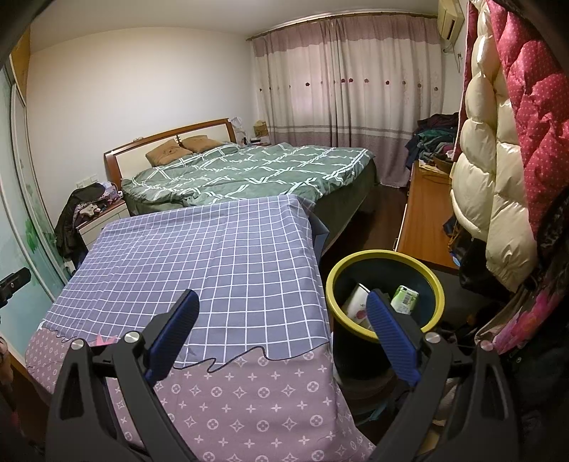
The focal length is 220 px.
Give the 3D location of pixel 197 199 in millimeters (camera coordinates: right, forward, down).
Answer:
(-505, 1223, -200)

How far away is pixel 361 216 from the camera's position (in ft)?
6.977

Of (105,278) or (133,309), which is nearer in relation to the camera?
(133,309)

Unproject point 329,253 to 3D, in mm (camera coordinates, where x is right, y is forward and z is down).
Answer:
(365, 1642, 158)

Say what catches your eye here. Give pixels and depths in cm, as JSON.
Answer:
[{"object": "white carton", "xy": [355, 302], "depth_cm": 41.6}, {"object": "green-and-white packet", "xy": [404, 299], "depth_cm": 37.4}, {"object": "cloth-covered table", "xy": [221, 256], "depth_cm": 41.3}, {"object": "wooden desk", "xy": [423, 220], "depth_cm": 79.5}]

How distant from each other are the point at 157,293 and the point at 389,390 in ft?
2.047

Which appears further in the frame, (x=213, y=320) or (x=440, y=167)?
(x=440, y=167)

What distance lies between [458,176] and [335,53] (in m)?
2.985

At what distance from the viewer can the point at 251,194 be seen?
1155 mm

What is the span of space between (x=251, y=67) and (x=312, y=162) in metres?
2.784

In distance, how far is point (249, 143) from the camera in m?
3.417

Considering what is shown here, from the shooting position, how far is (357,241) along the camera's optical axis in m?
1.762

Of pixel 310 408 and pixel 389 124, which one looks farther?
pixel 389 124

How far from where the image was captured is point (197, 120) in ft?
8.521

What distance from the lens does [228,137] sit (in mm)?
3027

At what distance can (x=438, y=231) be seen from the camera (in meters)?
0.709

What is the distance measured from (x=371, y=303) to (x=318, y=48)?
3.483 m

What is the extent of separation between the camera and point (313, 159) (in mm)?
1770
